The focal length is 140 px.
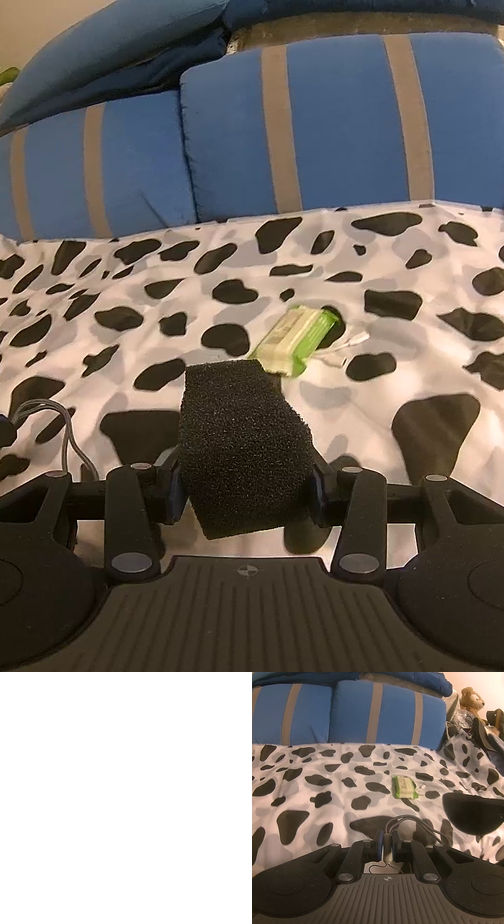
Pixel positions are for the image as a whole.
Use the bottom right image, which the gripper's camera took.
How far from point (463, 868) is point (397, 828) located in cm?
25.5

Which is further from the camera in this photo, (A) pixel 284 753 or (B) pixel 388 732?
(B) pixel 388 732

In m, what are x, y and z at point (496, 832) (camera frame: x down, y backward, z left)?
(0.116, -0.354, -0.395)

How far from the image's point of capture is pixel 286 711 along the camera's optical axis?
0.436 meters

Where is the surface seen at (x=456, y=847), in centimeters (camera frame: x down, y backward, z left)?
(12.5, -30.8, -19.7)

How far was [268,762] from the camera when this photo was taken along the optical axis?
44.5 cm

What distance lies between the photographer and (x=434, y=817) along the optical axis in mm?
356

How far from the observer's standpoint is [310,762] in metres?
0.443

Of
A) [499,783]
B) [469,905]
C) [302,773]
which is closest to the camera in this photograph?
[469,905]

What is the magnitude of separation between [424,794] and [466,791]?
20.8 centimetres

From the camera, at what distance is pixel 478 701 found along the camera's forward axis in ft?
2.251

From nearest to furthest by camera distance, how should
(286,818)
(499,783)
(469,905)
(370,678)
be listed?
(469,905) < (286,818) < (499,783) < (370,678)

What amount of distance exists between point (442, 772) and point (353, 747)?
39.3 centimetres

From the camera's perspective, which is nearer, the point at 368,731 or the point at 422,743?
the point at 368,731

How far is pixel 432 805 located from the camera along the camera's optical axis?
395 millimetres

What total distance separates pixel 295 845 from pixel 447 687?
0.984 meters

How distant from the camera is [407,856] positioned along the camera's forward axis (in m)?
0.095

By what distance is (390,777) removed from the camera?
48.3cm

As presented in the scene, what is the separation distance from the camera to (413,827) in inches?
12.67

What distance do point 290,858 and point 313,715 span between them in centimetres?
55.5

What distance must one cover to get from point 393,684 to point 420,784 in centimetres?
58.5

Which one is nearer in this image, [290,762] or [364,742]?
[290,762]

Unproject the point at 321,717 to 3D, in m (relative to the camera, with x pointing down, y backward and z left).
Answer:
(-0.349, -0.523, 0.250)
